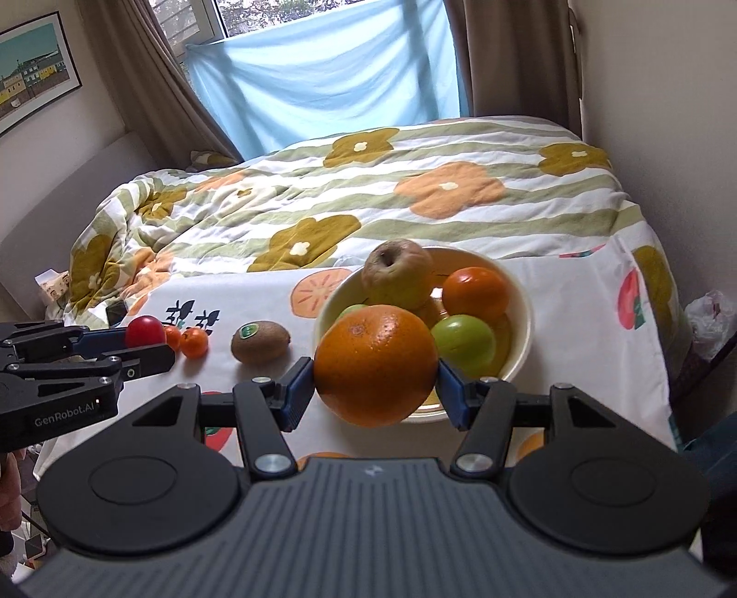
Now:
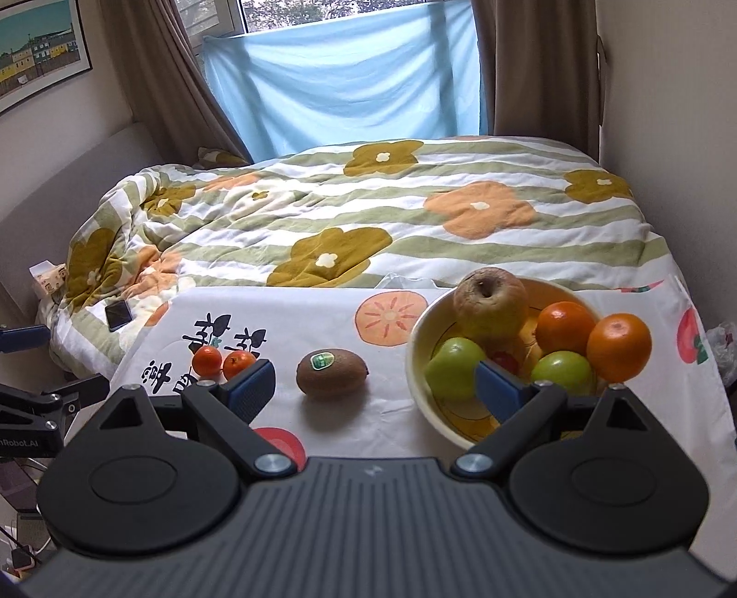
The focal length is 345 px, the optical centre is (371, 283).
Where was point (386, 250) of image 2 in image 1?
[354, 235]
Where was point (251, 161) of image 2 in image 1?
[241, 160]
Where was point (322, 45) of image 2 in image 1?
[299, 43]
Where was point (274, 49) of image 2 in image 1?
[254, 51]
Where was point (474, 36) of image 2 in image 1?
[446, 18]
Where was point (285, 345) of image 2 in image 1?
[234, 322]
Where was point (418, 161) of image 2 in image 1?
[393, 148]
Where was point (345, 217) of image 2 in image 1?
[320, 207]
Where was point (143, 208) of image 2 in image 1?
[138, 213]
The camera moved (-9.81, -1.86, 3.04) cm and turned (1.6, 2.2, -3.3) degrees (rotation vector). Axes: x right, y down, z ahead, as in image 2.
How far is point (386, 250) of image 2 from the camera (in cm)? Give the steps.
Match in image 1: (354, 235)
Lens distortion: small
With the camera's turn undone = (354, 235) rotated by (-1.6, -2.2, 3.3) degrees = (343, 243)
Disparity in x = 343 − 386 = -43 px
Pixels from centre = 343 − 371 = -28 px
Depth = (focal length × move right − pixels from centre × move ahead) ÷ disparity = (345 × (-9.81) − (-28) × 3.04) ÷ (-43) = (-3384.45 − (-85.12)) ÷ (-43) = -3299.33 ÷ (-43) = 76.7 cm
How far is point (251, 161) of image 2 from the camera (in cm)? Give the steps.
Match in image 1: (241, 160)
Lens distortion: too large to triangulate
Estimated depth ≈ 167.5 cm
